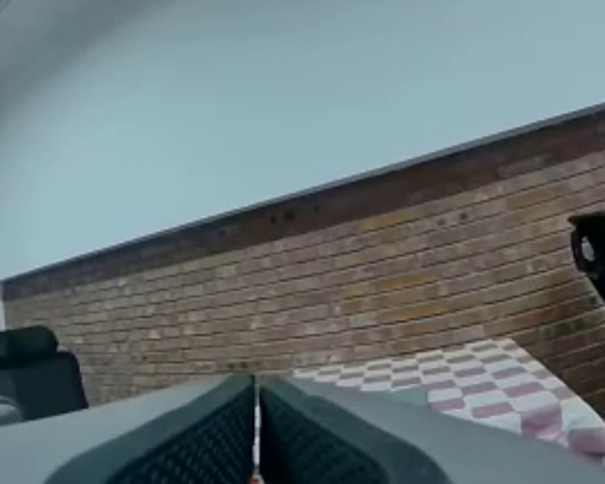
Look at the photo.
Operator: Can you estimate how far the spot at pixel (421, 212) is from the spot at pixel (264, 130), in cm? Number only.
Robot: 68.8
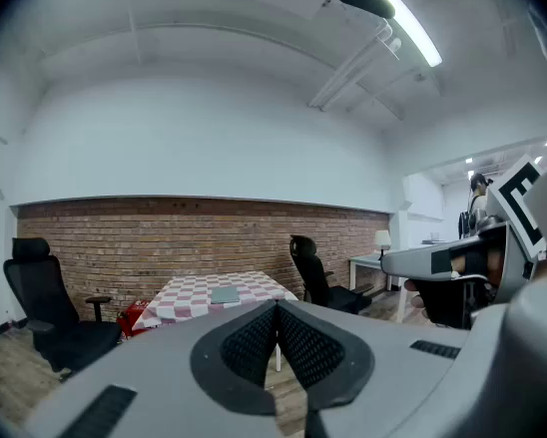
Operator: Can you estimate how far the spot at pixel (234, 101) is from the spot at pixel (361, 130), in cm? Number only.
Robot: 208.7
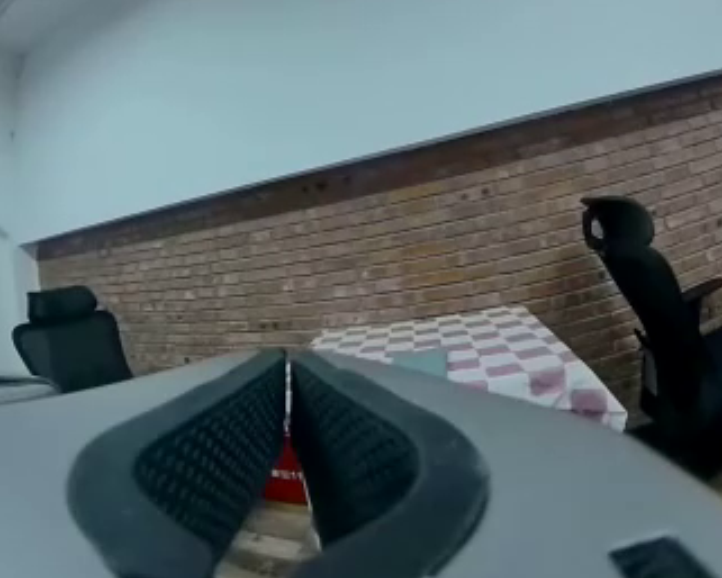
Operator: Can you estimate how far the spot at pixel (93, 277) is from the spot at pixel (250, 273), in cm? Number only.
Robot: 121.5
